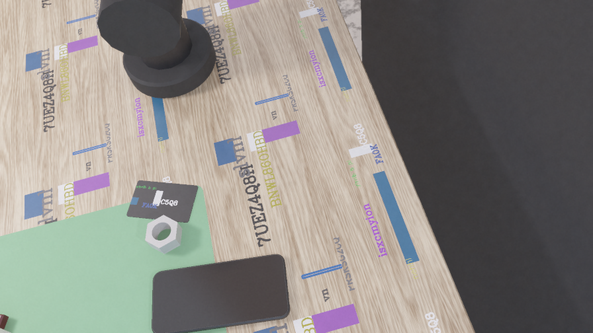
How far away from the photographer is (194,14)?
895 millimetres

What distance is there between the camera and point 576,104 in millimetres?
570

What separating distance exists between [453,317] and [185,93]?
0.476 meters

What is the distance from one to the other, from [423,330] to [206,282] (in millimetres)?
253

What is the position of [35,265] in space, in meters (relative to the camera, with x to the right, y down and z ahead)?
(-0.331, 0.125, 0.702)

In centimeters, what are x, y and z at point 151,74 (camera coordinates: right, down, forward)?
(-20.7, -13.1, 79.4)

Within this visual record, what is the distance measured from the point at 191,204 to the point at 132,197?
0.083 meters

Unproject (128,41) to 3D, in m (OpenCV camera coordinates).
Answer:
(-0.219, -0.163, 0.721)

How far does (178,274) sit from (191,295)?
0.033 meters

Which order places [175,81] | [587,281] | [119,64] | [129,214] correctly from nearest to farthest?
[587,281] → [129,214] → [175,81] → [119,64]

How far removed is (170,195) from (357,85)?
0.987ft

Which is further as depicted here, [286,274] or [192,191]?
[192,191]

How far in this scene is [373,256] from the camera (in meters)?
0.657

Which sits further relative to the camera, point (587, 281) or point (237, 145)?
point (237, 145)

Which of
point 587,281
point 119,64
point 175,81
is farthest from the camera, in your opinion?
point 119,64

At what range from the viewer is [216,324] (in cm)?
62.8

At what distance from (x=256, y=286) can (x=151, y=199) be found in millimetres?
193

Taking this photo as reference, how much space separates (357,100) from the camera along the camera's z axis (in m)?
0.773

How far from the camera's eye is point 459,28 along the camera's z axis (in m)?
0.821

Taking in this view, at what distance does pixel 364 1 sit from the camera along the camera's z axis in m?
1.381

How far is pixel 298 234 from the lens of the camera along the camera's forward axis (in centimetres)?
68.2

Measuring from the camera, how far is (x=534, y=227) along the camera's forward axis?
2.474ft
